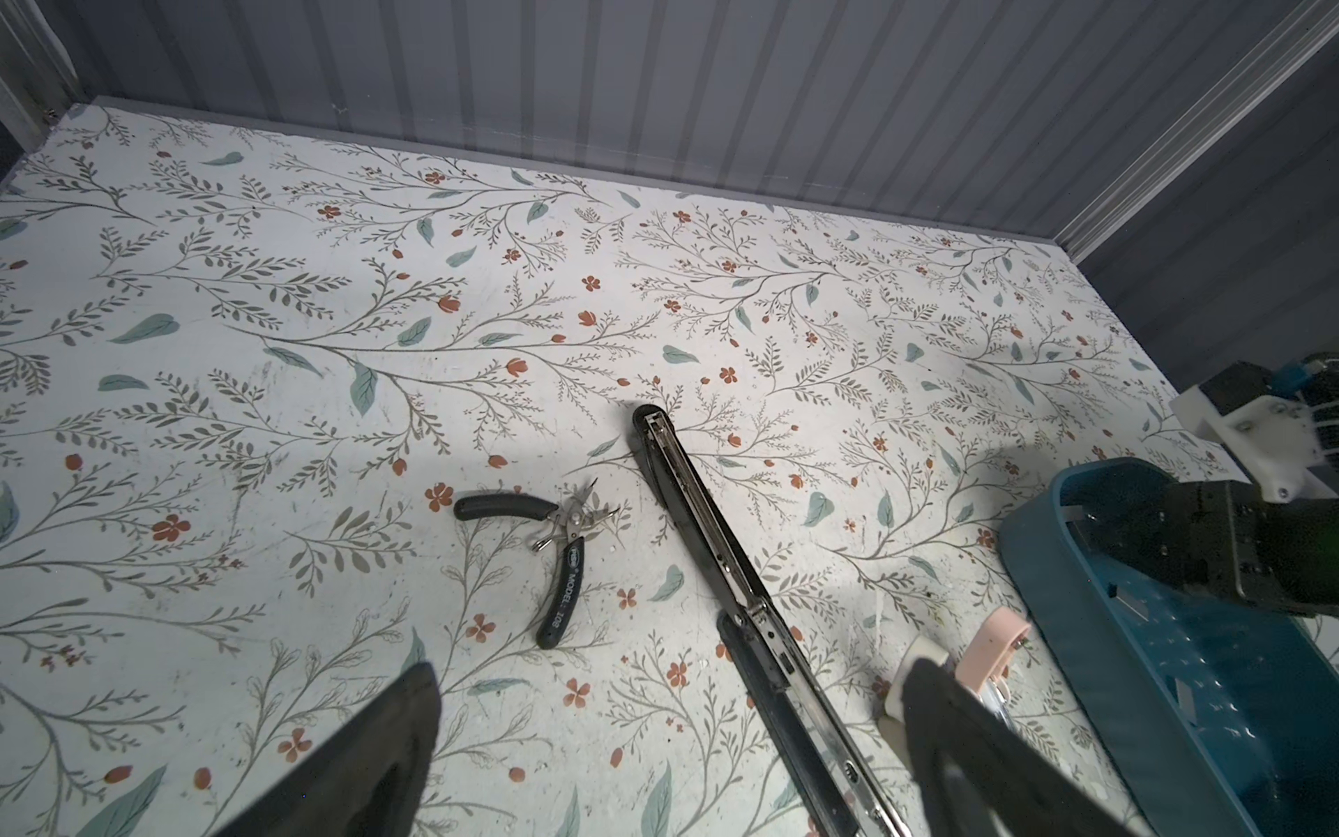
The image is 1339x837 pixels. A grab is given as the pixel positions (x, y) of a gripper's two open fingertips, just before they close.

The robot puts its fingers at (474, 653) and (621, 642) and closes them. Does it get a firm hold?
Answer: No

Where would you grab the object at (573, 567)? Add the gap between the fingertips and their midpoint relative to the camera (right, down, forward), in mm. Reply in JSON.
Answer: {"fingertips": [[490, 553], [623, 559]], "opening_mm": 80, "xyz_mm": [-68, 79, 287]}

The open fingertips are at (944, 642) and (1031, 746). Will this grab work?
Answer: No

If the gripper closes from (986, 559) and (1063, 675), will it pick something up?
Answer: No

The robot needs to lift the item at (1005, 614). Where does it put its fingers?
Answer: [[945, 619], [1046, 698]]

